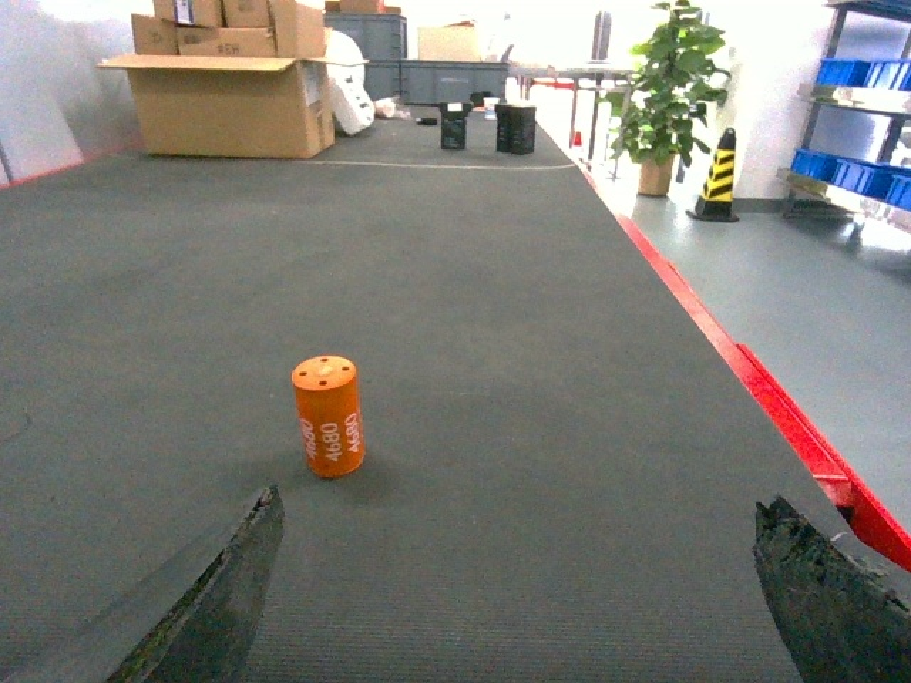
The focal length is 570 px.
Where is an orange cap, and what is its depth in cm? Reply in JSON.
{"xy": [329, 416], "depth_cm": 39.2}
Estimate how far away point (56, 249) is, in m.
0.86
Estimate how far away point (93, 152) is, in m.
1.53
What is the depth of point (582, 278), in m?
0.79
